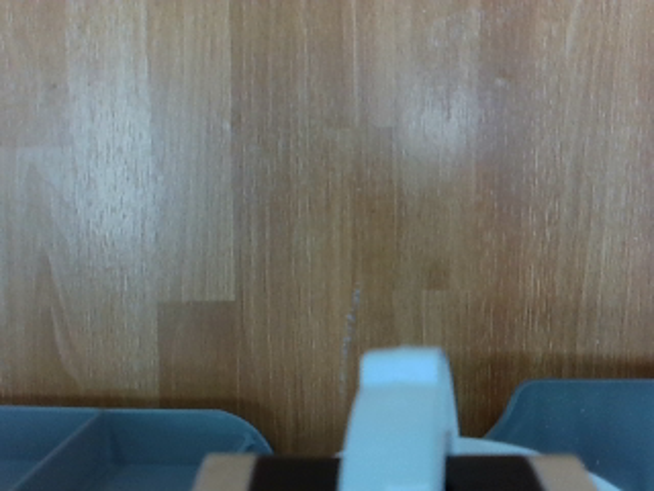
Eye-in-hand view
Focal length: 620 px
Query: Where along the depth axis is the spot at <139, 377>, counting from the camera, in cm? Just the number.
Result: 22.0
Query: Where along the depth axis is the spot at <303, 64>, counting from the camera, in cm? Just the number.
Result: 20.6
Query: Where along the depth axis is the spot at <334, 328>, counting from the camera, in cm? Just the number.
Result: 21.5
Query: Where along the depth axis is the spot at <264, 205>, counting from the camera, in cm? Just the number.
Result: 21.2
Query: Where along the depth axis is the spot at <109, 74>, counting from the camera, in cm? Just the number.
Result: 20.9
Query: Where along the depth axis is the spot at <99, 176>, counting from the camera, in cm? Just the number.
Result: 21.3
